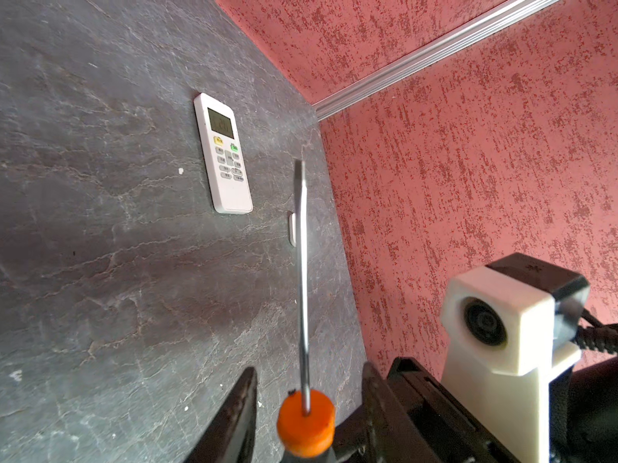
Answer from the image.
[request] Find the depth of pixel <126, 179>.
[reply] 215 mm
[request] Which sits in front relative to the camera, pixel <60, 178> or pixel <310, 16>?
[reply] pixel <60, 178>
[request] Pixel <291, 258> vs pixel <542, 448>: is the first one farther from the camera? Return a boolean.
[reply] true
